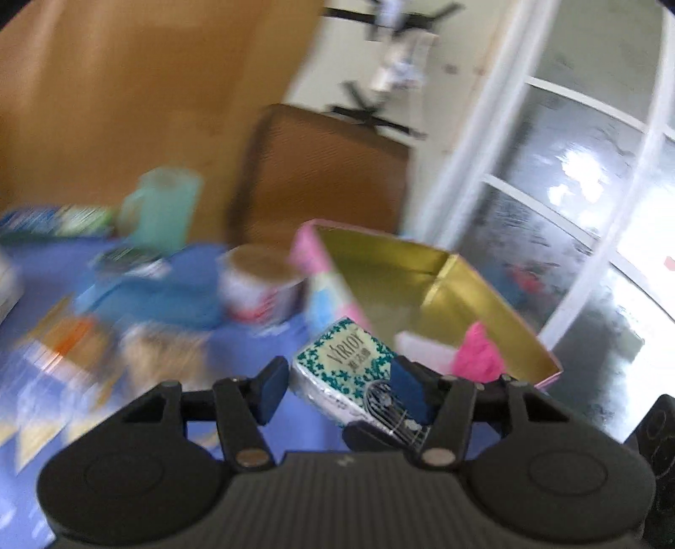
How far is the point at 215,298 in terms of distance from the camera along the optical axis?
0.29 metres

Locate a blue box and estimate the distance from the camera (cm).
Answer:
(148,292), 24.5 cm

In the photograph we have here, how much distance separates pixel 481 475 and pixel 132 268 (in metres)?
0.40

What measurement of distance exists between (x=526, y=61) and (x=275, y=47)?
574 millimetres

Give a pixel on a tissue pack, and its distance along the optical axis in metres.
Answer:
(338, 359), 0.146 metres

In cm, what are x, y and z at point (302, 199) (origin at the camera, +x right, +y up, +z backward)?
(-7.3, 15.0, -51.3)

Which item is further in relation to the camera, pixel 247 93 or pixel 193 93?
pixel 247 93

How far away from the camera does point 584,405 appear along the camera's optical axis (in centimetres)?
43.1

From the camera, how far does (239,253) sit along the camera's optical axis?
13.20 inches

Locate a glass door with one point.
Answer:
[570, 211]

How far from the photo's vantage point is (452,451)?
6.0cm

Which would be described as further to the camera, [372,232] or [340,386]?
[372,232]

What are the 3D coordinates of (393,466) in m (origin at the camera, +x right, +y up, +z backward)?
(0.010, -0.036, -0.055)

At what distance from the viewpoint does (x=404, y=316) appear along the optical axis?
0.46 meters

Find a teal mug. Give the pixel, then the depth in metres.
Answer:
(165,207), 0.339 metres

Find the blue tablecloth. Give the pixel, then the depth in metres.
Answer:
(282, 433), 0.227 metres

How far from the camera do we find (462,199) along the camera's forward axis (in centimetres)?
69.7

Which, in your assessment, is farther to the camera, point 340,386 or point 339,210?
point 339,210

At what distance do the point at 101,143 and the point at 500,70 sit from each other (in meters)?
0.80

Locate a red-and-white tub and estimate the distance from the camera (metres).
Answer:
(262, 283), 0.300 metres

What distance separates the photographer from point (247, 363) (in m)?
0.27

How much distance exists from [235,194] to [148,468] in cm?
47.1

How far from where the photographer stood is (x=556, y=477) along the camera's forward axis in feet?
0.14
